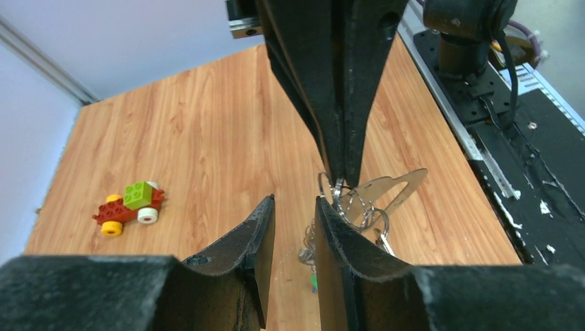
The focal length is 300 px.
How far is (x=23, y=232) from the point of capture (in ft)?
1.741

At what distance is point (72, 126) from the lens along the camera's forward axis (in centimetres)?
68.8

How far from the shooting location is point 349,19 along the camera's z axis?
3.86 inches

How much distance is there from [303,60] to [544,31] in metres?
0.509

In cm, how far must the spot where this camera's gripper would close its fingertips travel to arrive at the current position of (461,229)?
25.8

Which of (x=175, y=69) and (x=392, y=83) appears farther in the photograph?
(x=175, y=69)

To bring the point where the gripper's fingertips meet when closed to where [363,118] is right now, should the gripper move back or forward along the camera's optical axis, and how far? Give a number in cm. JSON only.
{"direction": "back", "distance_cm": 2.2}

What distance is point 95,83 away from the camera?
721mm

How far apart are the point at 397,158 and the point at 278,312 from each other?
0.786 feet

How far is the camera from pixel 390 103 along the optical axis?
0.444m

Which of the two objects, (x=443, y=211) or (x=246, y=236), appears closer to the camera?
(x=246, y=236)

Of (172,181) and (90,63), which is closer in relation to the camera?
(172,181)

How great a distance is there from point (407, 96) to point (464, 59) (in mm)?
85

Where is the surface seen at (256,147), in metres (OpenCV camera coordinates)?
(-0.066, -0.033, 0.475)

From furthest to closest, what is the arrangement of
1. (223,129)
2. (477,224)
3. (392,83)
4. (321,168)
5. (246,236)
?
1. (223,129)
2. (392,83)
3. (321,168)
4. (477,224)
5. (246,236)

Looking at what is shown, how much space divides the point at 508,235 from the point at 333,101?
12.15 inches

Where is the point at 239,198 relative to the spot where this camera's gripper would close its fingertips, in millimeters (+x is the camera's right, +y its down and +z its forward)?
(-84, 26, 284)

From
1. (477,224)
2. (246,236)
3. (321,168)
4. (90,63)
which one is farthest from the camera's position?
(90,63)

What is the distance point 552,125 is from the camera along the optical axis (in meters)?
0.351

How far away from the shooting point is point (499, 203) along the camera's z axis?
0.329 metres

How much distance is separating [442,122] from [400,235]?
0.559 feet

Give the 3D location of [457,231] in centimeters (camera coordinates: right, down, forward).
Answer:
(17.6, 6.9, 32.6)

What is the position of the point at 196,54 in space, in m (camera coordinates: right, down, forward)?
(-0.237, -0.267, 0.699)

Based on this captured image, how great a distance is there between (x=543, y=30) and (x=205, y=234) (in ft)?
1.868

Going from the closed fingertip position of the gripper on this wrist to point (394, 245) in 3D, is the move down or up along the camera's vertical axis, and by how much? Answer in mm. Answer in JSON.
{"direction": "down", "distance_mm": 70}

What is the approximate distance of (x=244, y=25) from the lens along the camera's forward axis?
148mm

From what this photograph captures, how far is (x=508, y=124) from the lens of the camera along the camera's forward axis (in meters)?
0.358
